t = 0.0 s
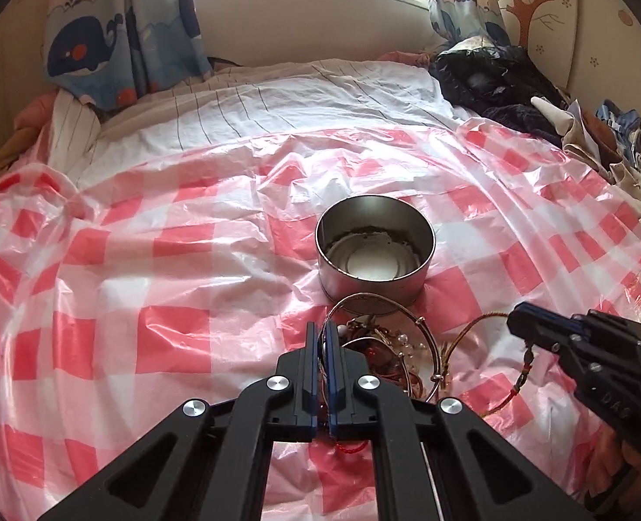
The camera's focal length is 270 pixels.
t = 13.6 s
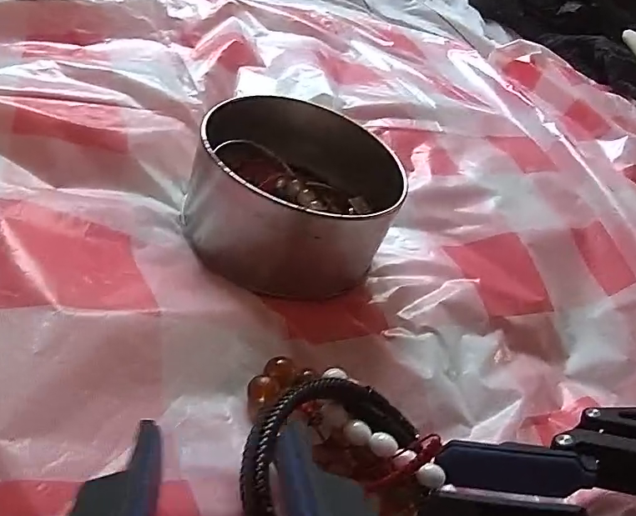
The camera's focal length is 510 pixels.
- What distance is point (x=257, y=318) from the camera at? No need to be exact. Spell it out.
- Twenty centimetres
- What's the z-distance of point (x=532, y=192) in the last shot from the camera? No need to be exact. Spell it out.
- Thirty-five centimetres
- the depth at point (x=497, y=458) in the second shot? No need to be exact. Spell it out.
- Sixteen centimetres
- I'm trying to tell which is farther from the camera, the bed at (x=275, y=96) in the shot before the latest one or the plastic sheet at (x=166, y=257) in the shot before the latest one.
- The bed
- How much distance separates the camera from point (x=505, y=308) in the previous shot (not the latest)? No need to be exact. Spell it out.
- Twenty-one centimetres
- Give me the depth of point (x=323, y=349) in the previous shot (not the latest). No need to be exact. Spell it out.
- Eleven centimetres
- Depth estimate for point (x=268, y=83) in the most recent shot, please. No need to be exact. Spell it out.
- Thirty-five centimetres
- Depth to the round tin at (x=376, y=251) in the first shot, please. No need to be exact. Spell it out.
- Twenty-six centimetres
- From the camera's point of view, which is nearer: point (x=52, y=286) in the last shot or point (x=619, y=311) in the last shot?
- Point (x=52, y=286) in the last shot
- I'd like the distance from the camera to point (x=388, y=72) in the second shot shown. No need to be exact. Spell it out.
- Forty-three centimetres
